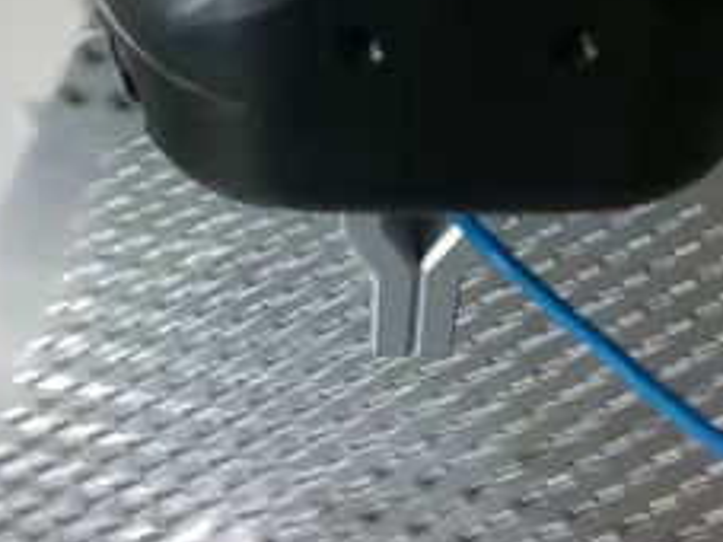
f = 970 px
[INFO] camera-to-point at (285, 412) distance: 17 inches.
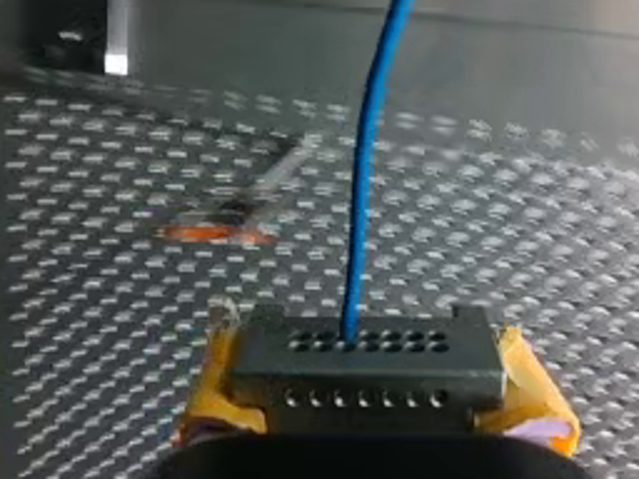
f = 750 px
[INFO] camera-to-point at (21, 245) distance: 19 inches.
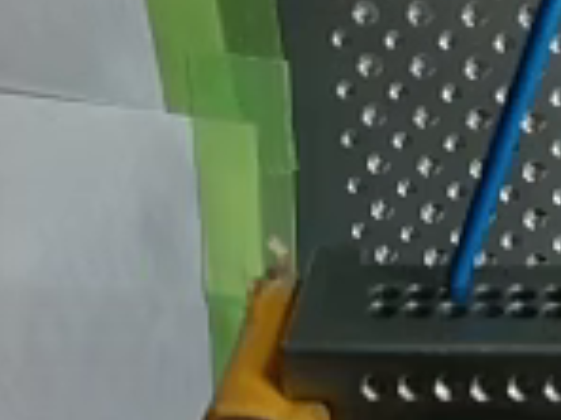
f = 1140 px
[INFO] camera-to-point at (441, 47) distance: 16 inches.
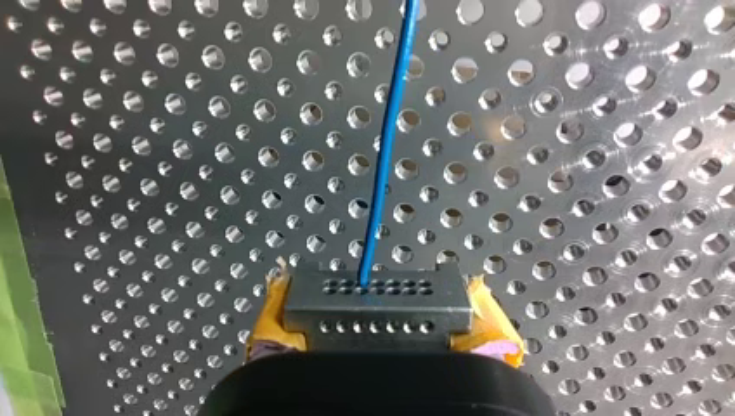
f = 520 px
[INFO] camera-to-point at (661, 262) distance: 8 inches.
